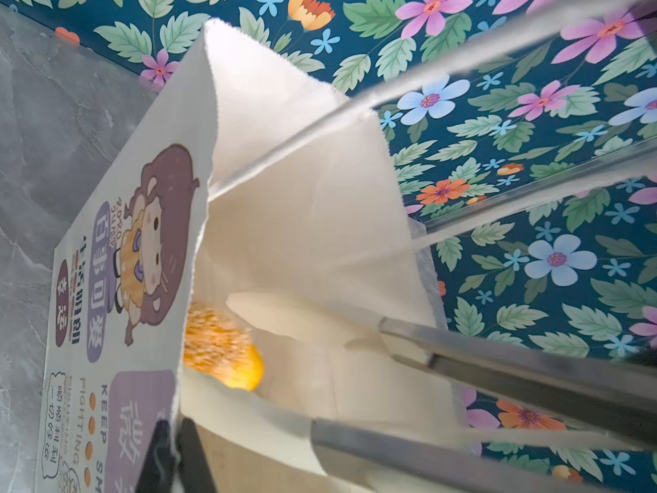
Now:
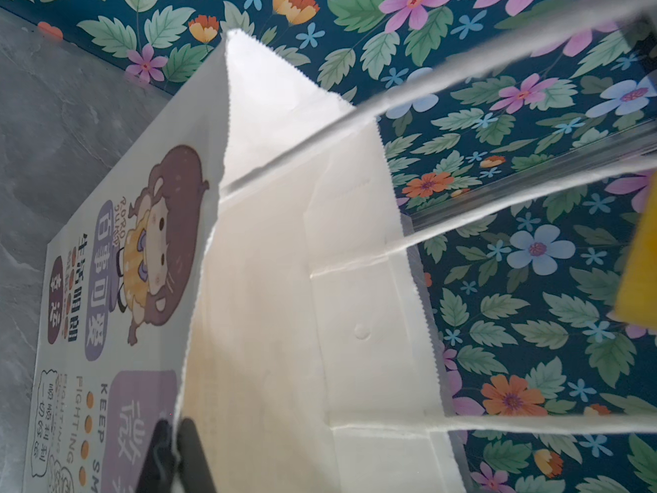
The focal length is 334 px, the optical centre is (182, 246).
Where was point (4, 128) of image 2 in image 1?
[22, 131]
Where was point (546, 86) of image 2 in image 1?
[567, 93]
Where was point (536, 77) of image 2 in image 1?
[557, 84]
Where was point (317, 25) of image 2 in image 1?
[332, 31]
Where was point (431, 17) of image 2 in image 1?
[449, 24]
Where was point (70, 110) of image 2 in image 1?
[86, 114]
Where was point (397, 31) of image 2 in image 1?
[414, 37]
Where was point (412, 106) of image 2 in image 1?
[428, 112]
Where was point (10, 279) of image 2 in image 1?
[25, 279]
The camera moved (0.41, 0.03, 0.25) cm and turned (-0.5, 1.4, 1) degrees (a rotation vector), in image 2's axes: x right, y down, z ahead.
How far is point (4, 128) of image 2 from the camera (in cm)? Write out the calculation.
In image 1: (22, 131)
Lens distortion: small, but non-square pixels can throw off triangulation
Depth ≈ 36.0 cm
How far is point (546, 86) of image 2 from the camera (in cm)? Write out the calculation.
In image 1: (567, 93)
Lens distortion: small, but non-square pixels can throw off triangulation
Depth ≈ 47.7 cm
